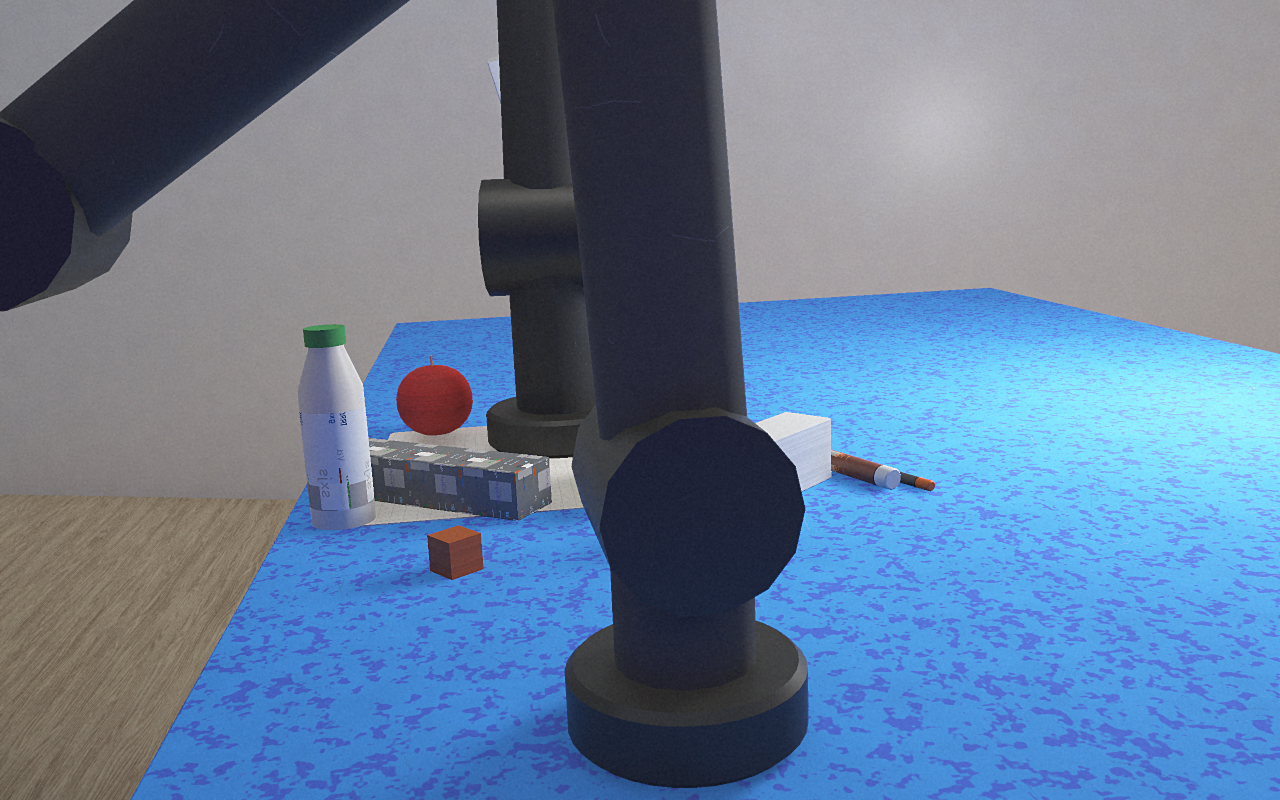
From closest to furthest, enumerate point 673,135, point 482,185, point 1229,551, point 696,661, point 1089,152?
point 673,135 → point 696,661 → point 1229,551 → point 482,185 → point 1089,152

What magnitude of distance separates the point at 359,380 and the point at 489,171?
2.725 m

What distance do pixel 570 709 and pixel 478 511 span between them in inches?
13.96

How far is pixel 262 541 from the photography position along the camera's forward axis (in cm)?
338.1

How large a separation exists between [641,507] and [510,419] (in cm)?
56.6

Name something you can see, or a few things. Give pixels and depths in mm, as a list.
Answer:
- box [459, 479]: 824 mm

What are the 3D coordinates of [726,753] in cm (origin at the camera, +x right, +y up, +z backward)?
(3.6, -14.8, -45.0)

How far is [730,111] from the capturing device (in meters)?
3.243

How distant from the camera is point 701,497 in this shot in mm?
434

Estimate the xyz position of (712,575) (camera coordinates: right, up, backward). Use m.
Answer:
(0.030, -0.073, -0.442)

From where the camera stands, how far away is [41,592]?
303.1cm

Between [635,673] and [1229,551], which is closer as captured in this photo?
[635,673]

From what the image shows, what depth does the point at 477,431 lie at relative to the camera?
109.0 centimetres

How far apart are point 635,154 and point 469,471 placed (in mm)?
447

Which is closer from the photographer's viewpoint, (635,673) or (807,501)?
(635,673)

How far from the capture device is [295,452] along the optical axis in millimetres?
3766

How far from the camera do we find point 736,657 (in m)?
0.473

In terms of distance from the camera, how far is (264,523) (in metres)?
3.557
